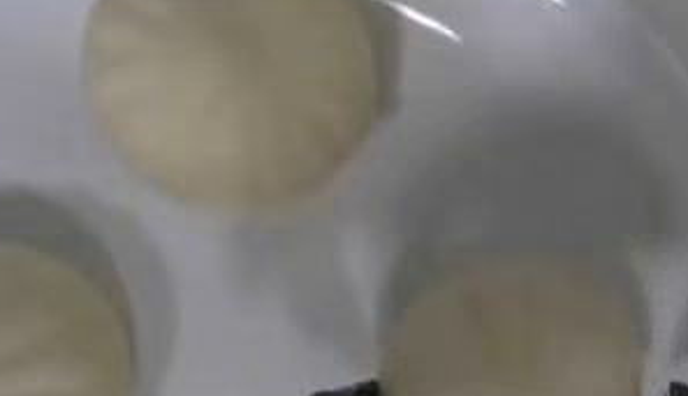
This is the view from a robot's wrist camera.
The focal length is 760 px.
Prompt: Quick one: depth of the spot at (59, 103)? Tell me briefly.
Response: About 0.245 metres from the camera.

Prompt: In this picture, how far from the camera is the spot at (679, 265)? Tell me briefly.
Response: Somewhere near 0.232 metres.

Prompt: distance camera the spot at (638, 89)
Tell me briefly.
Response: Looks like 0.230 metres.

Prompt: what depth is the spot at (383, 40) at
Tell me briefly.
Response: It's about 0.240 metres away.

